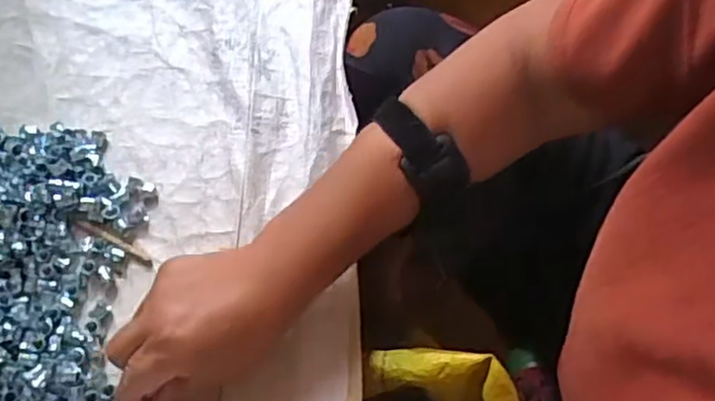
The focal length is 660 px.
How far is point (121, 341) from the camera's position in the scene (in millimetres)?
394

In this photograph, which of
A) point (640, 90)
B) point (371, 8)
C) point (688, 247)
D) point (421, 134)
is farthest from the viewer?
point (371, 8)

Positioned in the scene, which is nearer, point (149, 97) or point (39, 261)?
point (39, 261)

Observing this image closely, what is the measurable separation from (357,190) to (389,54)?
6.24 inches

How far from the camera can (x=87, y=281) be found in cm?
45.8

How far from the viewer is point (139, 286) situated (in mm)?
462

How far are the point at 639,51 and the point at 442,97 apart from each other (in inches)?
4.97

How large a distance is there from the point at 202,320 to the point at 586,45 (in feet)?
0.837

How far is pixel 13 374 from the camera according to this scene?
423 millimetres

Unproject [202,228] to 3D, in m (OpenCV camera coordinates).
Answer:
(-0.111, 0.020, 0.478)

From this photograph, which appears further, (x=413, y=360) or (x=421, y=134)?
(x=413, y=360)

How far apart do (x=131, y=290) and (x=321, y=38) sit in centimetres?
24.8

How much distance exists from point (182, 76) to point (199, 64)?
0.017 metres

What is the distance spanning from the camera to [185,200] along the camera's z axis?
489mm

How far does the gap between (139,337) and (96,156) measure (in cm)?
17.1

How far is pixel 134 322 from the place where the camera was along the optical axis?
1.294 ft

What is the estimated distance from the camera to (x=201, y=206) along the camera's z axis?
48.6 cm

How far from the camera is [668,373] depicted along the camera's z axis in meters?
0.293

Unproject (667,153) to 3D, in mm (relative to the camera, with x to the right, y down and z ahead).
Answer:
(136, -21, 292)

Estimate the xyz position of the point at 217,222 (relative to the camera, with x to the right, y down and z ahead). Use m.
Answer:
(-0.101, 0.016, 0.479)

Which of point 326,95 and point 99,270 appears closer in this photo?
point 99,270

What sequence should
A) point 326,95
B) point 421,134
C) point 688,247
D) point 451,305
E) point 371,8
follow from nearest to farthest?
point 688,247
point 421,134
point 326,95
point 371,8
point 451,305

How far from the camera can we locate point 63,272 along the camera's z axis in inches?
18.08
